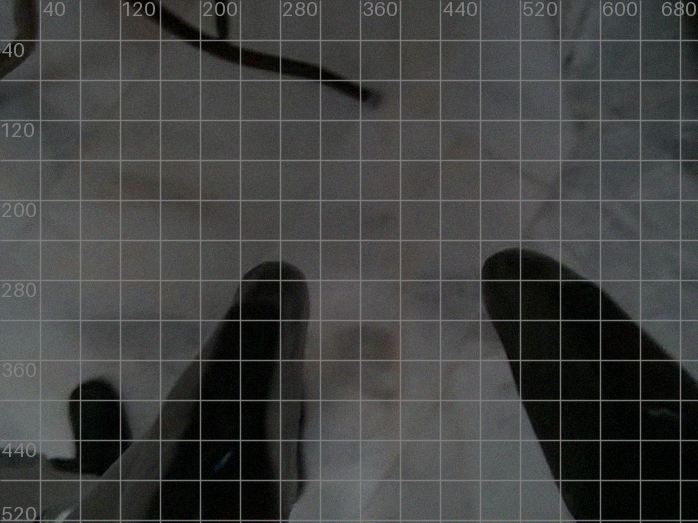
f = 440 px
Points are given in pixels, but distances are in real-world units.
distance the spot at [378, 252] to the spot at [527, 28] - 18.6 inches.
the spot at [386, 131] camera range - 26.7 inches.
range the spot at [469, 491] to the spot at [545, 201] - 17.2 inches.
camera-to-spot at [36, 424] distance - 24.3 inches.
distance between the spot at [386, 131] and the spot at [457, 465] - 19.6 inches.
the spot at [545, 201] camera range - 26.4 inches.
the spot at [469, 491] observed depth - 24.1 inches.
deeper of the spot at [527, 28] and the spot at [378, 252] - The spot at [527, 28].
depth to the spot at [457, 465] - 24.3 inches.
